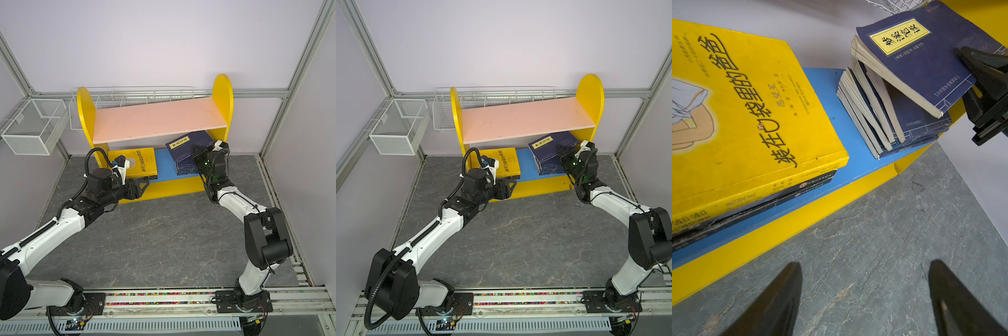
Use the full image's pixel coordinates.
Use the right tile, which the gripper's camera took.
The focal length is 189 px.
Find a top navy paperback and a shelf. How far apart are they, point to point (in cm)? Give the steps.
Top navy paperback: pixel (909, 61), depth ~ 21.3 cm
Shelf: pixel (819, 83), depth ~ 31.4 cm
Gap in the image plane ~ 12.5 cm
Depth gap = 31.4 - 21.3 = 10.1 cm
Total distance = sqrt(gap in the image plane**2 + depth gap**2) = sqrt(12.5**2 + 10.1**2) = 16.1 cm
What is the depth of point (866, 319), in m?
0.295
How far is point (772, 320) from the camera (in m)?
0.067
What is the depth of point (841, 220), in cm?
36.3
